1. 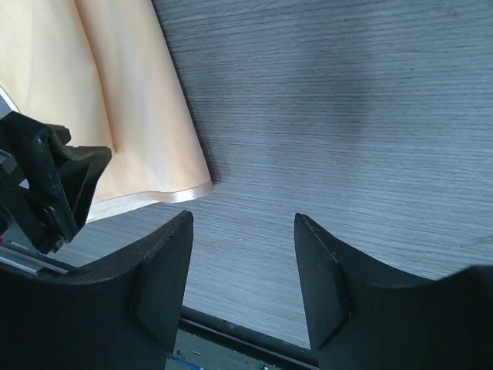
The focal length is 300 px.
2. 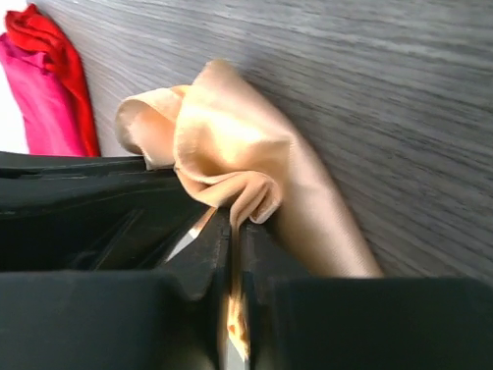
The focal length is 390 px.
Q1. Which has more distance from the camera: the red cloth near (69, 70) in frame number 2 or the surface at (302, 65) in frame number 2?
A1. red cloth near (69, 70) in frame number 2

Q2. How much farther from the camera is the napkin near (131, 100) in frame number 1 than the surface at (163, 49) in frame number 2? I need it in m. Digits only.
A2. 0.068

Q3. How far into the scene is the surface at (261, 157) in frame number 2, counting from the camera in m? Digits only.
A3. 0.120

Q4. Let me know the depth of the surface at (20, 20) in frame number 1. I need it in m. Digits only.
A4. 0.280

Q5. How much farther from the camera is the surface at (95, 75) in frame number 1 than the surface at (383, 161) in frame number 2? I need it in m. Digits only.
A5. 0.161

